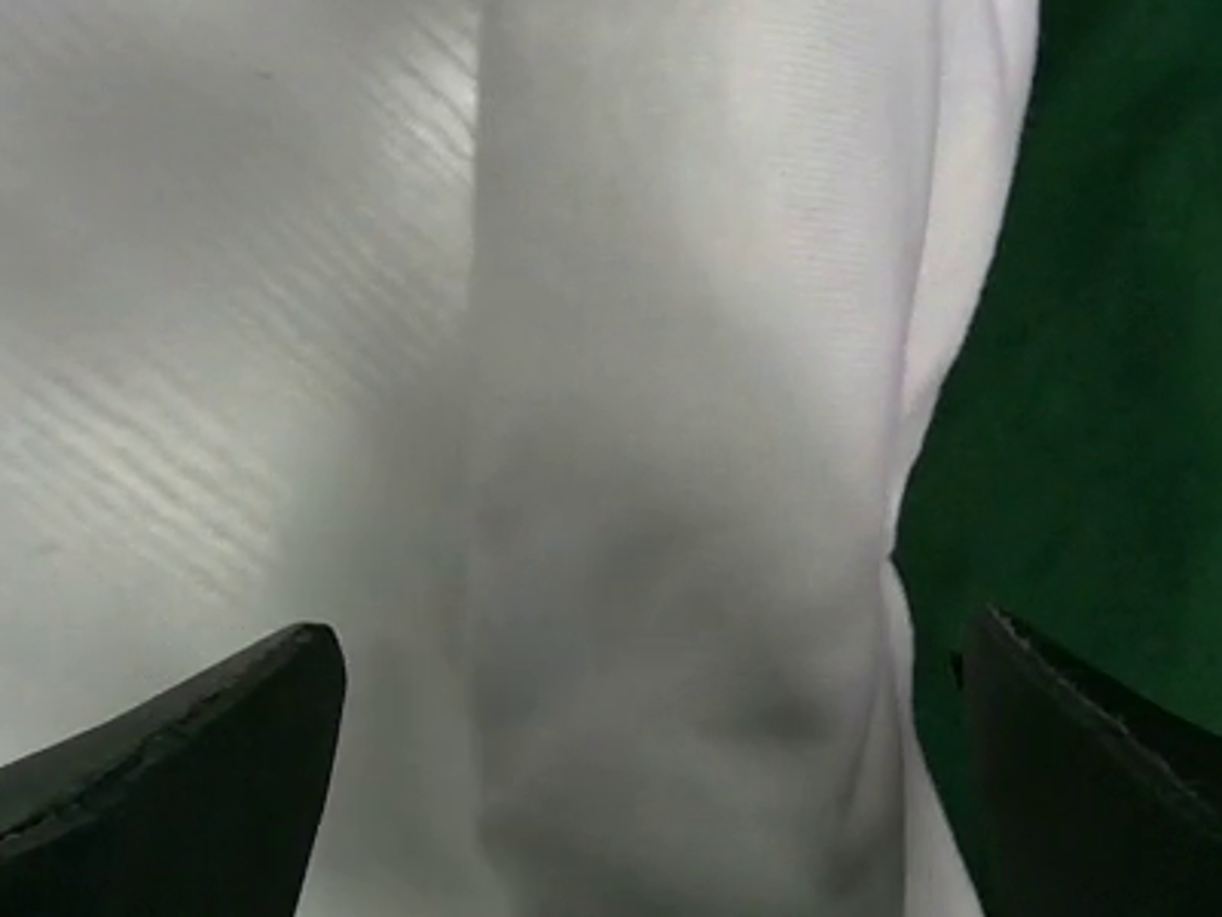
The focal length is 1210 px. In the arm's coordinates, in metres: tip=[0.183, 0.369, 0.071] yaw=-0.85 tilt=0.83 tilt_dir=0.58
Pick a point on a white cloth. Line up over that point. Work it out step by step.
White cloth: at (762, 25)
Spot straight below the gripper: (647, 647)
Gap right in the picture ≈ 0.009 m
Gap up in the picture ≈ 0.066 m
Picture right, in the arm's axes = (cos(yaw), sin(yaw)) = (cos(-0.85), sin(-0.85)) = (0.660, -0.751)
Picture up, in the arm's axes = (-sin(yaw), cos(yaw)) = (0.751, 0.660)
Move = gap right * picture right + gap up * picture up = 0.009 * (0.660, -0.751) + 0.066 * (0.751, 0.660) = (0.056, 0.037) m
New position = tip + move = (0.183, 0.369) + (0.056, 0.037) = (0.239, 0.406) m
Length of the move = sqrt(0.056^2 + 0.037^2) = 0.067 m
Lined up before moving (within 0.02 m)? 0.067 >= 0.02, so no
